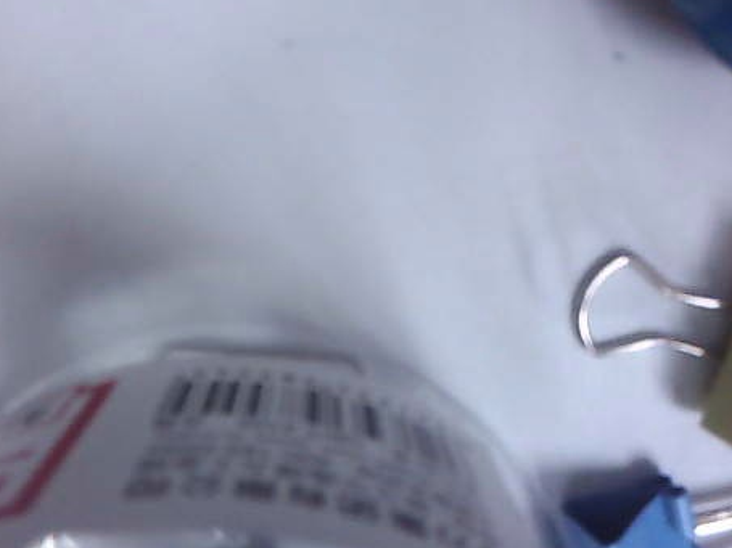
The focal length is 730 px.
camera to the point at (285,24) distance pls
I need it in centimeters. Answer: roughly 8.6 centimetres
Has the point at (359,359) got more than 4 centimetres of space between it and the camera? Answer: yep
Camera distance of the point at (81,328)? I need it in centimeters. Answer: roughly 9.3 centimetres
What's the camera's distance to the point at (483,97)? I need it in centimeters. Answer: roughly 9.0 centimetres
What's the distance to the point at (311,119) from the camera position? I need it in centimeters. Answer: roughly 8.9 centimetres
